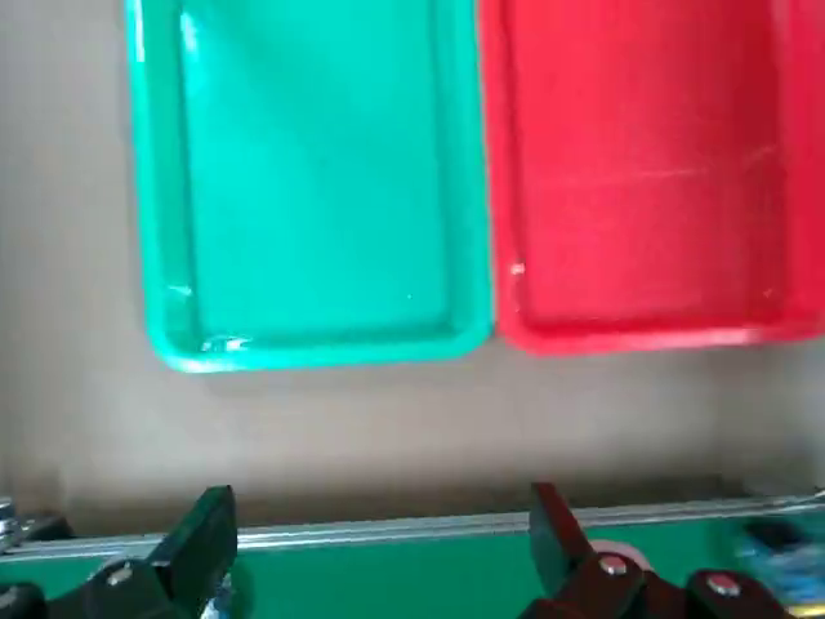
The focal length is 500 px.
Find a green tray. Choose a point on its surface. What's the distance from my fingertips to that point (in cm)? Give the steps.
Where the fingertips would meet: at (386, 486), depth ≈ 15.6 cm
Green tray: at (311, 154), depth ≈ 40.0 cm
Forward = object depth − fingertip depth = 40.0 − 15.6 = 24.4 cm
Right of the fingertips ≈ -7.4 cm
Down from the fingertips ≈ -18.1 cm
Distance = √(forward² + right² + down²) = √(24.4² + (-7.4)² + (-18.1)²) = 31.3 cm
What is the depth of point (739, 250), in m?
0.395
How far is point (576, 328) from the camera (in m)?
0.391
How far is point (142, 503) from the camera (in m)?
0.408
